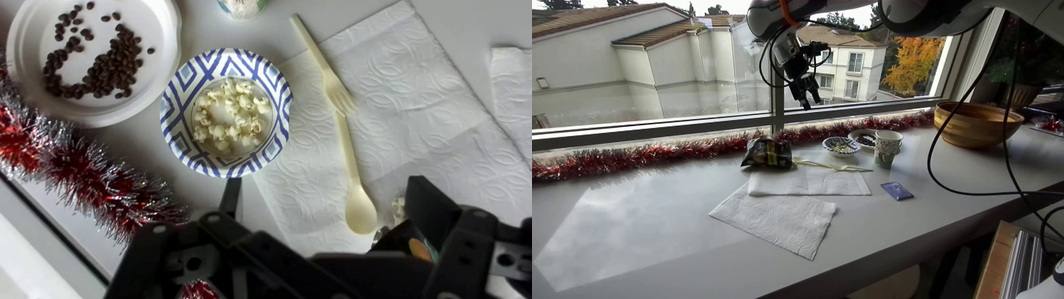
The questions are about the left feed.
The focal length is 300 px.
[request] Work out how far the spot at pixel (353, 119) is from the camera's viewpoint. I need it in mm.
[reply] Looks like 365 millimetres.
[request] What distance separates the spot at pixel (423, 155) from the camera, in mm?
[reply] Somewhere near 354 millimetres.
[request] Distance from the spot at pixel (421, 135) to the white fork located at (330, 79), in mm?
[reply] I'd say 126 millimetres.
[request] Depth estimate for the white fork located at (330, 79), please. I need it in mm.
[reply] That's 374 millimetres.
[request] What distance is the spoon located at (361, 209) from the camera at, in mm?
[reply] It's about 340 millimetres away.
